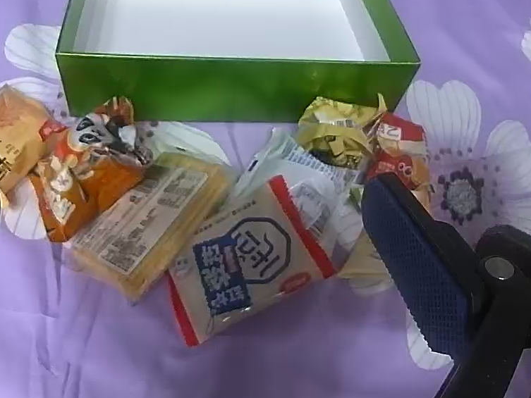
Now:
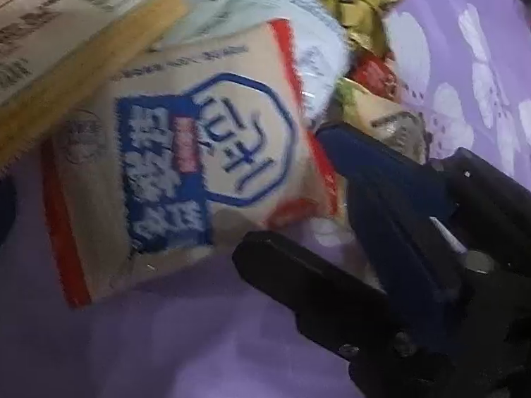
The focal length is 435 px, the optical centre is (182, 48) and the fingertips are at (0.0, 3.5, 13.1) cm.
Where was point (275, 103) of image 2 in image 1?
[276, 226]
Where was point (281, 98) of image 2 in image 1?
[279, 222]
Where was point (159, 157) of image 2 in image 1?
[218, 268]
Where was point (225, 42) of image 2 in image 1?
[244, 201]
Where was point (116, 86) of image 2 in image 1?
[192, 239]
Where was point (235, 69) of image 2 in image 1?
[251, 214]
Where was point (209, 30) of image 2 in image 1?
[242, 193]
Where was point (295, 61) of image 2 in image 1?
[292, 196]
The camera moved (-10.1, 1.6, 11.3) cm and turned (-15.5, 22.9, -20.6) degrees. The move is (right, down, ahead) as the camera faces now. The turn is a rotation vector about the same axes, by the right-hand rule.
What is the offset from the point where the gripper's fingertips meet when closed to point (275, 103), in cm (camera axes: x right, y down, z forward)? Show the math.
In image 1: (276, 226)
Lens distortion: large, but it mostly cancels out here
Corrected for the turn = (276, 226) rotated by (15.5, -22.9, 20.6) degrees = (57, 92)
Disparity in x = 57 - 275 = -218 px
Pixels from centre = 57 - 182 = -125 px
Depth = (focal length * move right - pixels from centre * move ahead) / disparity = (435 * (-10.1) - (-125) * 11.3) / (-218) = (-4393.5 - (-1412.5)) / (-218) = -2981 / (-218) = 13.7 cm
Right of the camera = (x - centre x) * depth / focal length = (275 - 182) * 13.7 / 435 = 2.9 cm
Down from the camera = (y - centre y) * depth / focal length = (103 - 48) * 13.7 / 435 = 1.7 cm
From the fingertips = (right, down, depth) - fingertips = (2.9, 1.7, 13.7) - (0.0, 3.5, 13.1) = (2.9, -1.8, 0.6) cm
Is that point where the fingertips would close? maybe
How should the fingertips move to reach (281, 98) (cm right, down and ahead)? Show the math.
In image 1: (279, 222)
Lens distortion: large, but it mostly cancels out here
Corrected for the turn = (279, 222) rotated by (15.5, -22.9, 20.6) degrees = (61, 89)
Disparity in x = 61 - 281 = -220 px
Pixels from centre = 61 - 182 = -121 px
Depth = (focal length * move right - pixels from centre * move ahead) / disparity = (435 * (-10.1) - (-121) * 11.3) / (-220) = (-4393.5 - (-1367.3)) / (-220) = -3026.2 / (-220) = 13.8 cm
Right of the camera = (x - centre x) * depth / focal length = (281 - 182) * 13.8 / 435 = 3.1 cm
Down from the camera = (y - centre y) * depth / focal length = (98 - 48) * 13.8 / 435 = 1.6 cm
From the fingertips = (right, down, depth) - fingertips = (3.1, 1.6, 13.8) - (0.0, 3.5, 13.1) = (3.1, -1.9, 0.7) cm
Is that point where the fingertips would close? maybe
